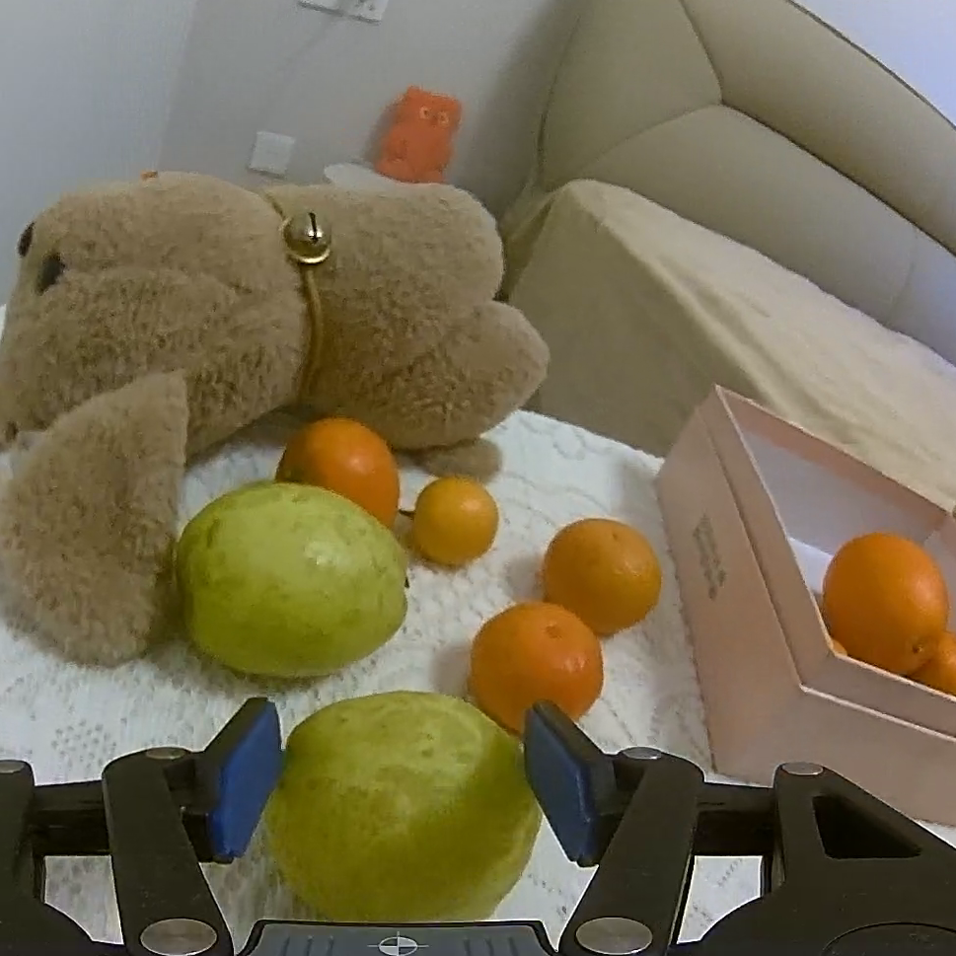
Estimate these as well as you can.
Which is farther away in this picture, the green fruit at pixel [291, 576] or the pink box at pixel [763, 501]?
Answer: pink box
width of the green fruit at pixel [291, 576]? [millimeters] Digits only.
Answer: 65
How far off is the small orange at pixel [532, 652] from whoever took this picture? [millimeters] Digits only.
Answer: 219
